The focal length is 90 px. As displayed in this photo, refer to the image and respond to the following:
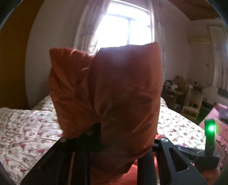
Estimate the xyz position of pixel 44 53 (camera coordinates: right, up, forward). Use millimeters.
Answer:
(-1200, 708, 1019)

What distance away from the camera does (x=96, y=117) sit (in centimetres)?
7.6

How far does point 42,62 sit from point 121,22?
158.2 cm

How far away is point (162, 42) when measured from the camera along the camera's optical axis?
52.49 inches

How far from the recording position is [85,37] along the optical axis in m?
1.011

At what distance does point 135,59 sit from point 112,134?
0.185 feet

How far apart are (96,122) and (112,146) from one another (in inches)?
1.10

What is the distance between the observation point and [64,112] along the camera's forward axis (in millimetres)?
81

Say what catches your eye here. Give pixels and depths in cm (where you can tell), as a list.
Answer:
- bright window [126, 28]
- green light [211, 128]
- jacket [111, 92]: 6.0 cm

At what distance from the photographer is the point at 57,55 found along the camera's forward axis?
7.0 cm

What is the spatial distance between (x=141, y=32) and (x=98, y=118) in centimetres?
187.4

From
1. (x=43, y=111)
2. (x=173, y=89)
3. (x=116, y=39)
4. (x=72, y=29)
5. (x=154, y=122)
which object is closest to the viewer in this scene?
(x=154, y=122)

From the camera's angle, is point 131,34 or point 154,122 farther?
point 131,34

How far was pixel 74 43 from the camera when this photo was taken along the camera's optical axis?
1.016 meters

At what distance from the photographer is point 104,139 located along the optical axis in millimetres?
64

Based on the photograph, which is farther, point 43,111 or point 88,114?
point 43,111

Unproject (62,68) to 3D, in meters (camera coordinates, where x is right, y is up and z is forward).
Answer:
(-0.050, 0.025, 0.072)

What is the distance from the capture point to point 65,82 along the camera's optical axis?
0.074 meters
